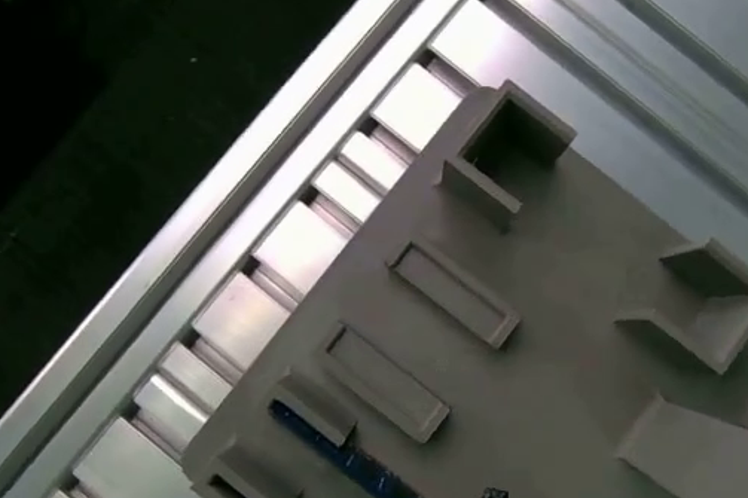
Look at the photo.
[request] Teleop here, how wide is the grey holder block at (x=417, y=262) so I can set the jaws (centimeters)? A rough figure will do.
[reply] 2 centimeters or so.
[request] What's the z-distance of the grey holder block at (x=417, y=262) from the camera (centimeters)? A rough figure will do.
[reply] 24 centimeters from the camera.
